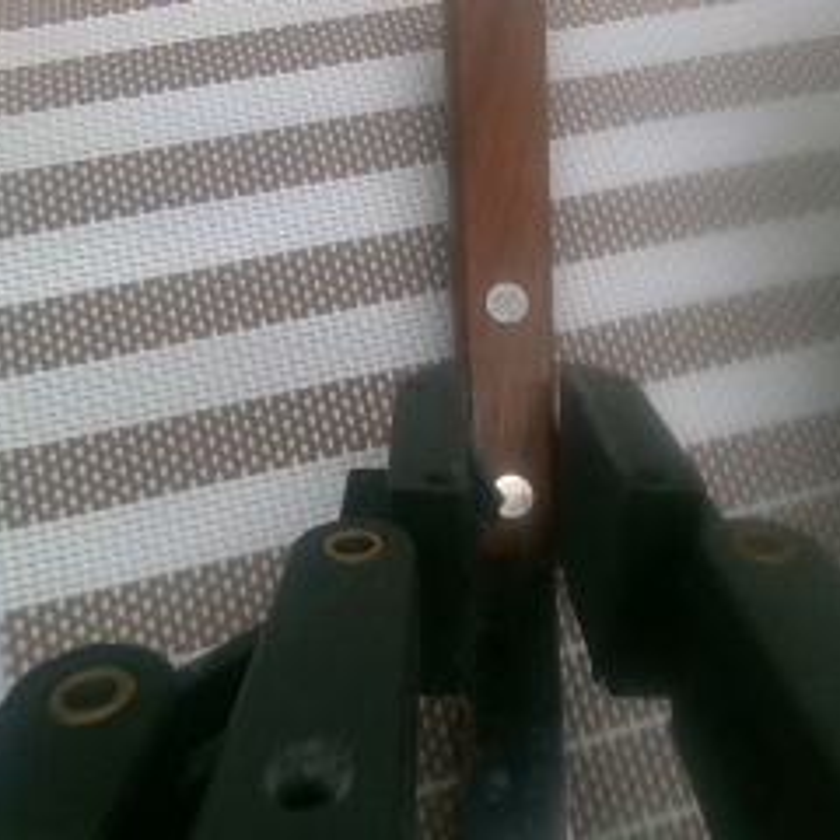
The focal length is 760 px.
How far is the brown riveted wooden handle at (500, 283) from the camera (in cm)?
10.5
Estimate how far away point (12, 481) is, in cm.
11.0
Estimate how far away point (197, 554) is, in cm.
11.0
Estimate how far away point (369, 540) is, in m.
0.07
